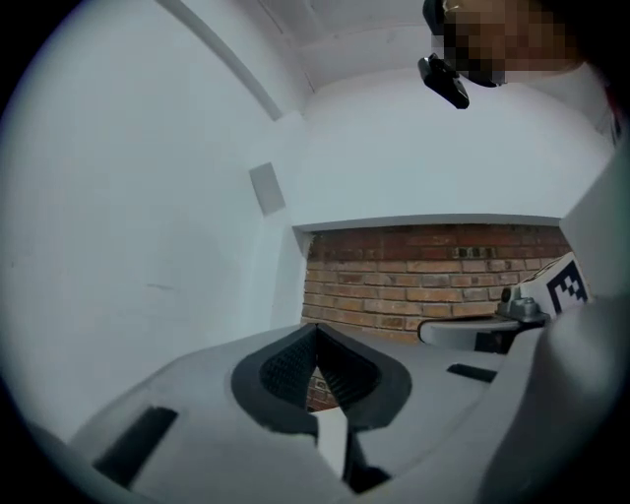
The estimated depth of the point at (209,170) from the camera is 18 inches.
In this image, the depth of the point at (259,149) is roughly 26 inches.
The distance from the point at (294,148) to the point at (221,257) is 28 inches.
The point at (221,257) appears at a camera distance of 20 inches.
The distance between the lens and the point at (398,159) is 21 inches.
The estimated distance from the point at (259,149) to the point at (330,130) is 18 inches.
